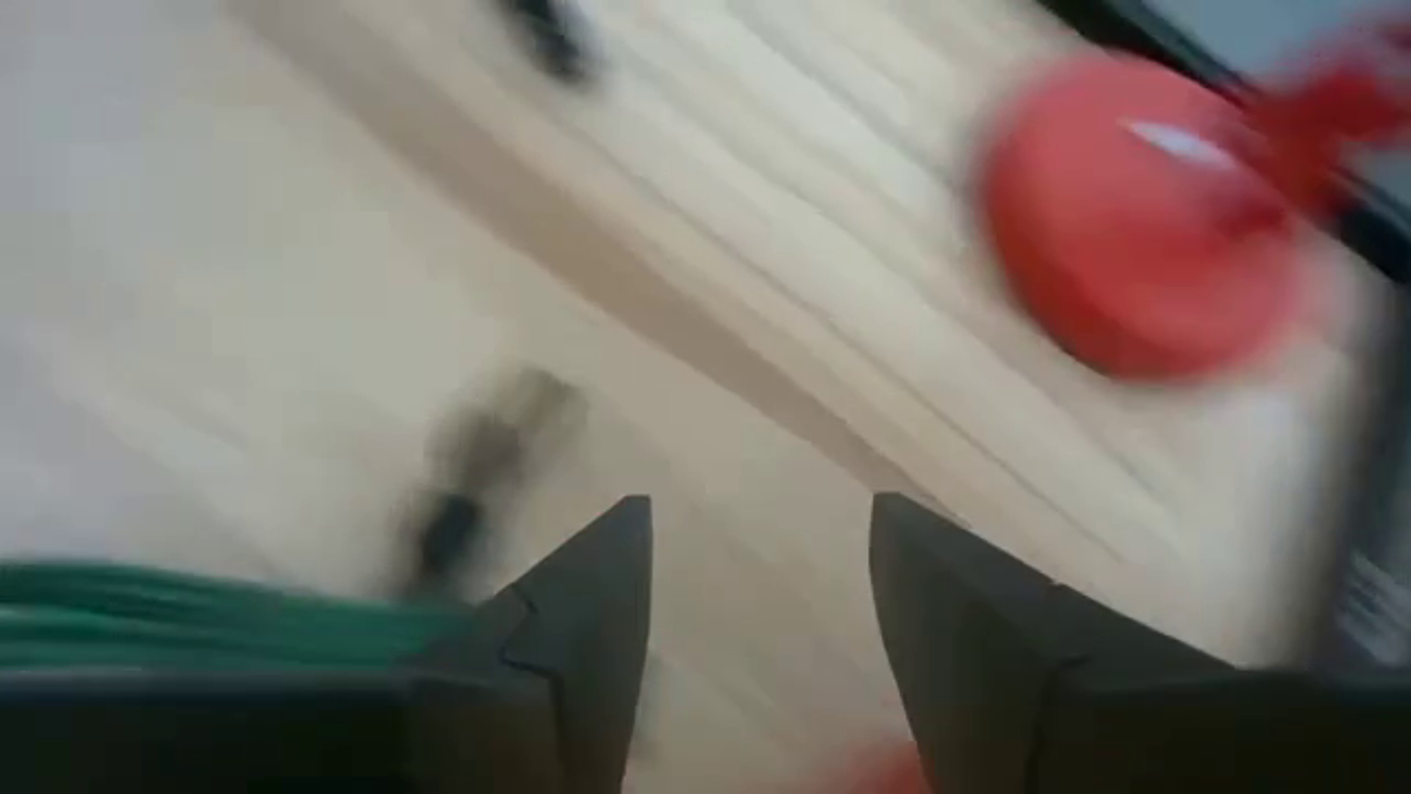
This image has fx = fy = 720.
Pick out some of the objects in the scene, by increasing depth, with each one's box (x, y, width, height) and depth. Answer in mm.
1. green cable: [0, 562, 465, 108]; 156 mm
2. red round plastic object: [981, 55, 324, 324]; 266 mm

